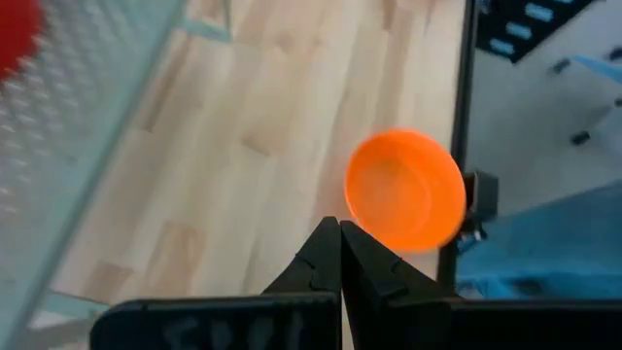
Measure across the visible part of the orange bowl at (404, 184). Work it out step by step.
Real size ≈ 11.8 cm
Edge pixels: (355, 151), (457, 229)
Size in the image = sqrt((457 - 355)^2 + (229 - 151)^2) = 128 px
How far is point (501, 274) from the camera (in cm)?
96.4
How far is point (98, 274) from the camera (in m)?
0.273
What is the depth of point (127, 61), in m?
0.190
